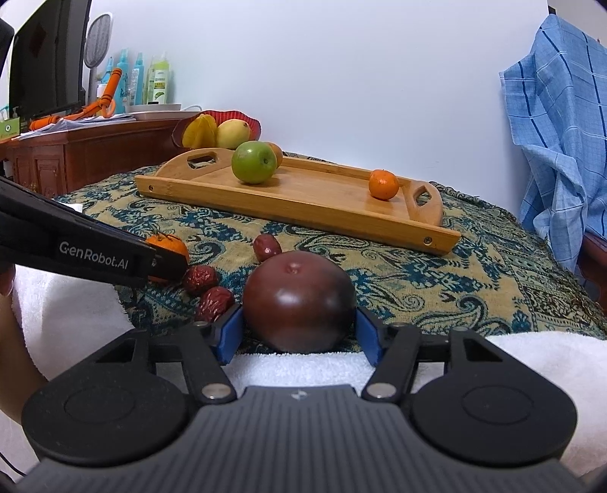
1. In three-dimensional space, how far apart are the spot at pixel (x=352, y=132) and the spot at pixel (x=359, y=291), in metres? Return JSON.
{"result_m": 0.644}
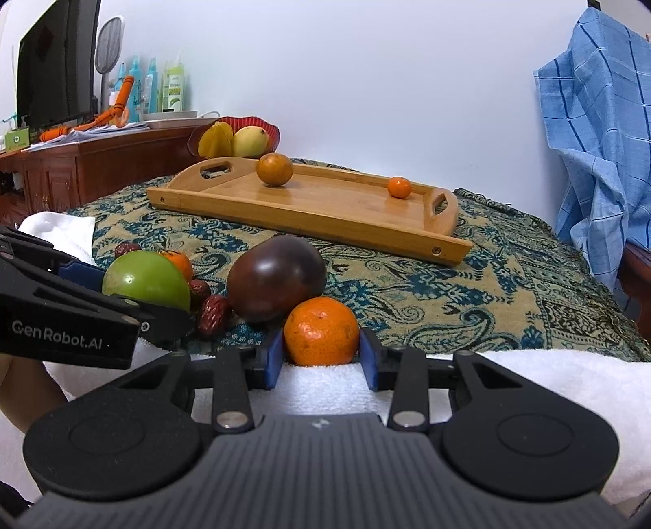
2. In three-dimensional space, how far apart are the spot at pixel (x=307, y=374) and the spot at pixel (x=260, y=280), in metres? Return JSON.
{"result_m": 0.062}
